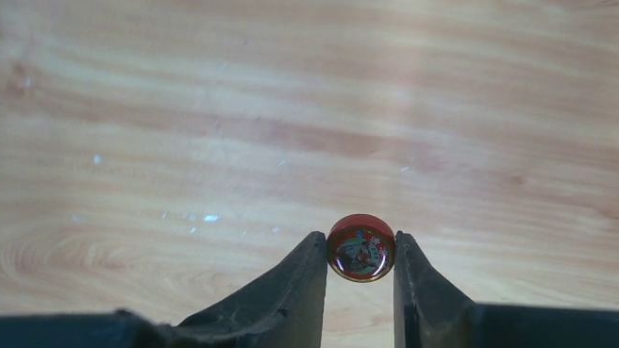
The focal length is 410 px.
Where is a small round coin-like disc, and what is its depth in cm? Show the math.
Position in the image: (361, 247)
Opposite edges: (361, 214), (361, 281)
Size in pixels = 281 - 214 = 67 px
Actual size ≈ 2.4 cm
Depth = focal length · actual size / size in pixels = 410 · 2.4 / 67 = 14.7 cm
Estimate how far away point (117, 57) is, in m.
0.211
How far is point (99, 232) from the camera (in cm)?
23.7
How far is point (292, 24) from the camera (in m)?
0.206
